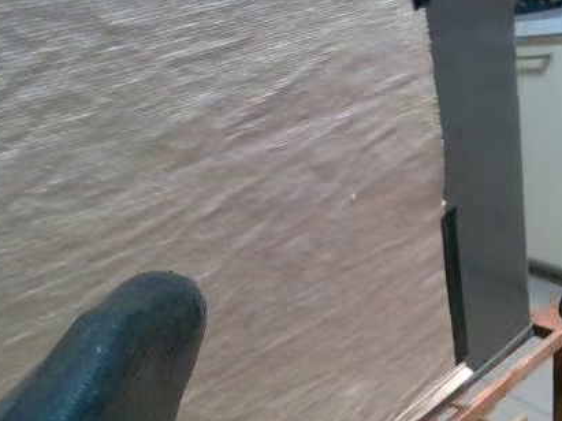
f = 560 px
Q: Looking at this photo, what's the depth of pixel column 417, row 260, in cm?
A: Approximately 37.5 cm.
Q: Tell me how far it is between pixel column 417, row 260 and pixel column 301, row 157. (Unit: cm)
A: Approximately 12.1 cm.
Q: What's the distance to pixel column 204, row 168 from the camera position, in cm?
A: Approximately 28.4 cm.
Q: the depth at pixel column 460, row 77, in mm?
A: Approximately 365 mm.
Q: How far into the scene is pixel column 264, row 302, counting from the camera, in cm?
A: Approximately 31.6 cm.
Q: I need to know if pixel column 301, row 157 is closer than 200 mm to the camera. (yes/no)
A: No.
